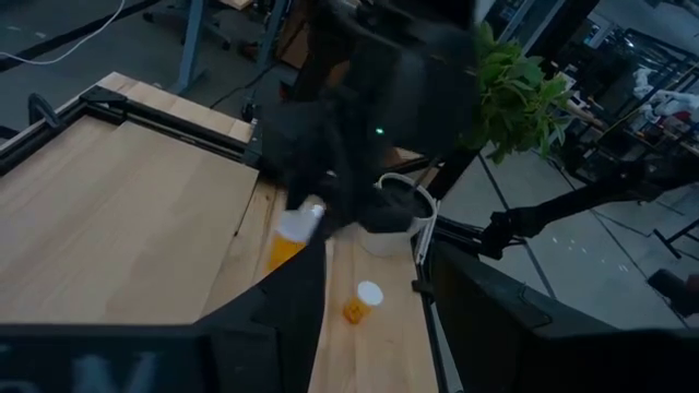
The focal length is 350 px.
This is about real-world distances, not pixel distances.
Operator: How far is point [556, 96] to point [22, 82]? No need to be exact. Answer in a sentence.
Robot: My estimate is 240 cm.
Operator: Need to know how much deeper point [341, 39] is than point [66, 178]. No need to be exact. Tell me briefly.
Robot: Looks like 10 cm.
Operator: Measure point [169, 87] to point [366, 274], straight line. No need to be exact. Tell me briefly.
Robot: Approximately 220 cm.
